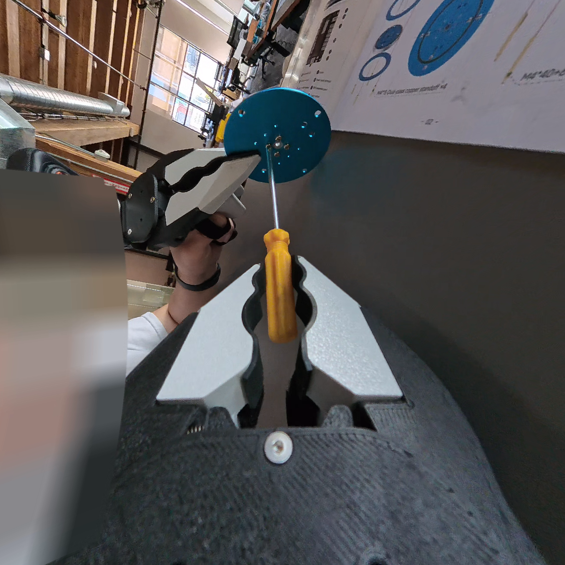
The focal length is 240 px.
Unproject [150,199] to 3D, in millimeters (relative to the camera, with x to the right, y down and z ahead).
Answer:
(-126, -79, 226)

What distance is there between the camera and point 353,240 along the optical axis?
0.475 feet

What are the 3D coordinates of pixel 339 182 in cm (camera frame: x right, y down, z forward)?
(4.1, -7.1, 16.9)

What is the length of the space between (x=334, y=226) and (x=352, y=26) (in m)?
0.16

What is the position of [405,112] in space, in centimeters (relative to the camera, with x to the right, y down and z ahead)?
(6.7, -9.3, 13.0)

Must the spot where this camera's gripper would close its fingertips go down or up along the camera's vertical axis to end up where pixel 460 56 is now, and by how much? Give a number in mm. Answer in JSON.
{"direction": "up", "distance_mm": 90}

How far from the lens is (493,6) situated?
99 mm

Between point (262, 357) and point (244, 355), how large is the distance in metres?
0.15

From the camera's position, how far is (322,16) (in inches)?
8.49

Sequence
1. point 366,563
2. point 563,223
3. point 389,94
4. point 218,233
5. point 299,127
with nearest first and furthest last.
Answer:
point 366,563, point 563,223, point 389,94, point 299,127, point 218,233

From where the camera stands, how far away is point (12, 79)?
2331 mm

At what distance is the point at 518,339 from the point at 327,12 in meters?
0.29

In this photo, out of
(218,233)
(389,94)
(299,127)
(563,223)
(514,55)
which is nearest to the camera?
(563,223)

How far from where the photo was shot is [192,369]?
7.1 centimetres

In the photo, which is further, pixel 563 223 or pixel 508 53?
pixel 508 53

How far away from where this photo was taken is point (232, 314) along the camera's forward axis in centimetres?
9.2

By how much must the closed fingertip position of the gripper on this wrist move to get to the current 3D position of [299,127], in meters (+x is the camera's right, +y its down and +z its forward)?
(0.014, -0.096, 0.014)

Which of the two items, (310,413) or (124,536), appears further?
(310,413)

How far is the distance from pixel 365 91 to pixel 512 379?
184mm

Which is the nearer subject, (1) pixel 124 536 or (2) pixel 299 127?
(1) pixel 124 536

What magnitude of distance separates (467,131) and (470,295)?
0.227ft

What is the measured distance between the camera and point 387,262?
120mm

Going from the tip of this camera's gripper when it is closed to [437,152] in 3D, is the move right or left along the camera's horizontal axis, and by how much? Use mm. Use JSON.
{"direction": "right", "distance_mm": 73}

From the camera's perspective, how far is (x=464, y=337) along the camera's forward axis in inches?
3.34

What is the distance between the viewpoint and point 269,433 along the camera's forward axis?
0.05 metres

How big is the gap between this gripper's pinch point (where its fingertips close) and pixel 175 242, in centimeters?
12.1
